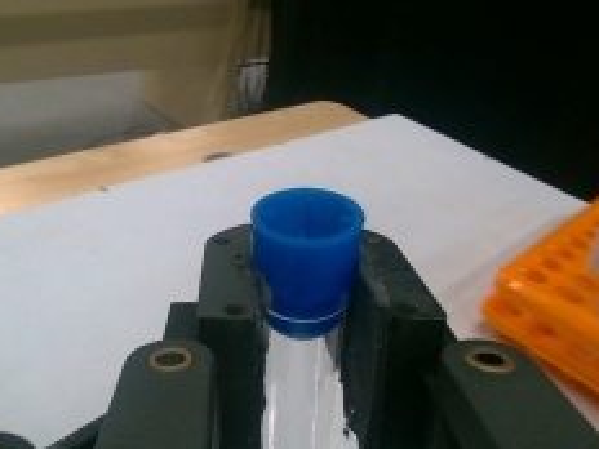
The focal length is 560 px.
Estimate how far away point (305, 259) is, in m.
0.09
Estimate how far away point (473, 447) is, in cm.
6.3
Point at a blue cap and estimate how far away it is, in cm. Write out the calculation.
Pixel: (308, 220)
Endpoints: (307, 189), (307, 336)
Span in pixels = 336 - 189 = 147 px
Real span: about 2.6 cm
Distance = focal length * real span / span in pixels = 560 * 2.6 / 147 = 9.9 cm
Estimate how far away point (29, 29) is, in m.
1.47
